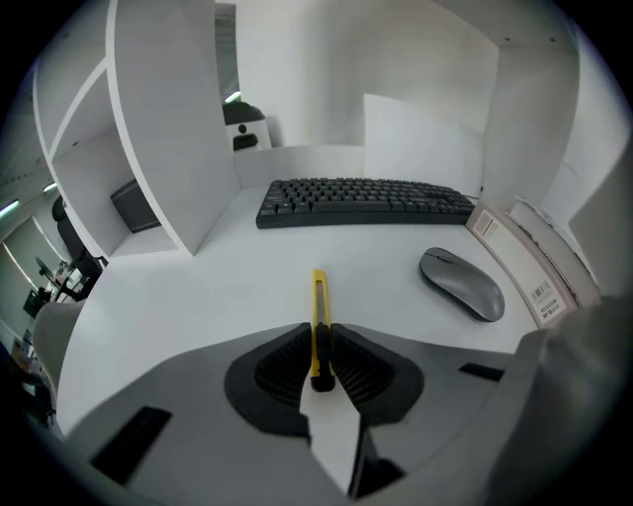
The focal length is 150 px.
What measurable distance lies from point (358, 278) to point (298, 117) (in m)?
1.015

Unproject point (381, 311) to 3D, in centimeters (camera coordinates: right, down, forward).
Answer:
(5.6, 5.3, 12.0)

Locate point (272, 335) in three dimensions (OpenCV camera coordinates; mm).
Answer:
(-28, 52, 82)

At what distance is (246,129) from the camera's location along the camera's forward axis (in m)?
0.670

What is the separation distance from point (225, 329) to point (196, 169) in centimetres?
22.0

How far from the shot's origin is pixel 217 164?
21.9 centimetres

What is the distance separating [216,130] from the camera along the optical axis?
0.197 metres

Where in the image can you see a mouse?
[462, 283]

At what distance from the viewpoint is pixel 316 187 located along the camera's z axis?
0.798 ft

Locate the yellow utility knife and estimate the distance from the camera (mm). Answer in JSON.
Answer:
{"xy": [317, 300], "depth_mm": 125}

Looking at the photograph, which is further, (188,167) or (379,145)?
(379,145)

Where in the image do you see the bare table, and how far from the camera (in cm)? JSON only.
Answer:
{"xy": [226, 287], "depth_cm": 13.9}

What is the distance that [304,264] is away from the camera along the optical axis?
159 millimetres

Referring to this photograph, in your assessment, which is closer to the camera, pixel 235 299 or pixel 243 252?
pixel 235 299

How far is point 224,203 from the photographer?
0.250 m

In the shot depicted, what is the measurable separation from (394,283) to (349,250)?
0.061 m

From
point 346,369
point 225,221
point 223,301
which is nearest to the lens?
point 346,369

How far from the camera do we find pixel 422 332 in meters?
0.103

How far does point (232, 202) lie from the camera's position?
274 millimetres

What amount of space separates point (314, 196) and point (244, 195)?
17.1cm
